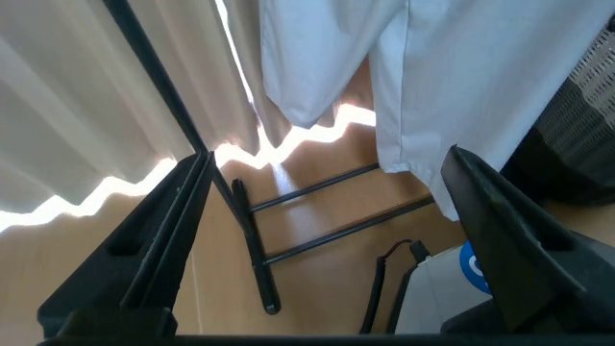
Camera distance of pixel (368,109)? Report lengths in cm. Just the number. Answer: 103.0
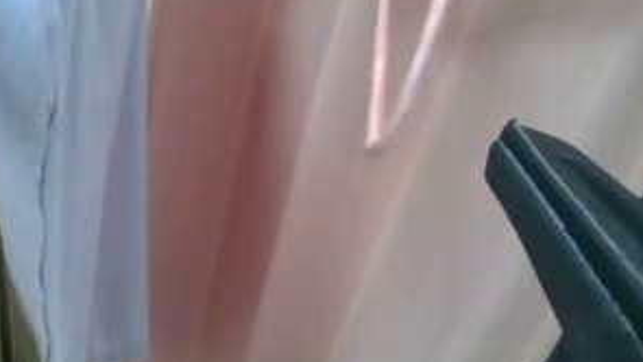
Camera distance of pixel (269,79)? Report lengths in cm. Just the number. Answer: 77.5
